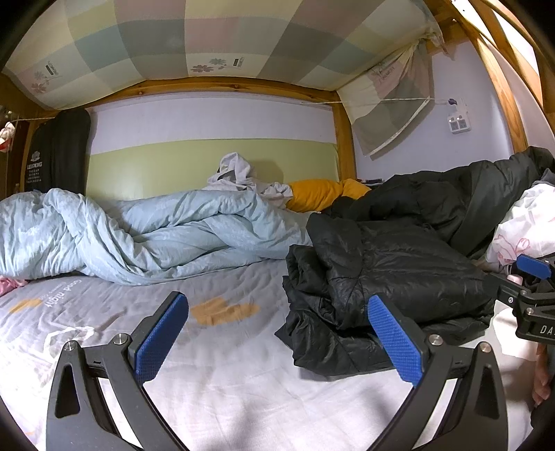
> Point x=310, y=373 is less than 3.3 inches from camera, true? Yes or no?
No.
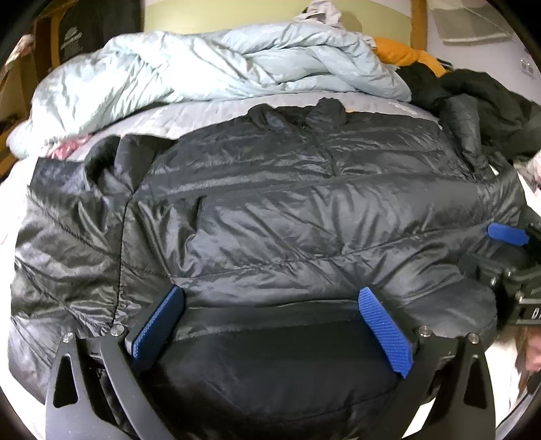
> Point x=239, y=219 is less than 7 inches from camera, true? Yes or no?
Yes.
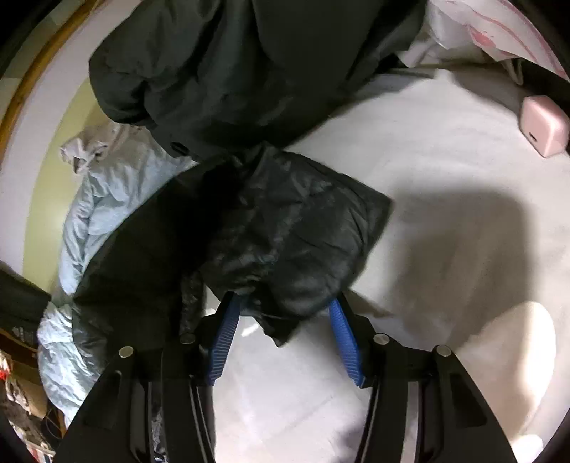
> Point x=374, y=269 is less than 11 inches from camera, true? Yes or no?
Yes.
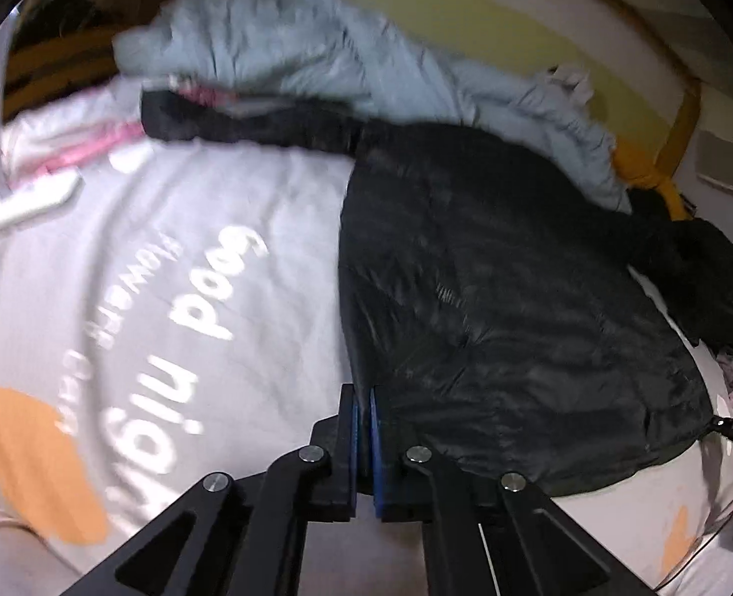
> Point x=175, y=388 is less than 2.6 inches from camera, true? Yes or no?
No.
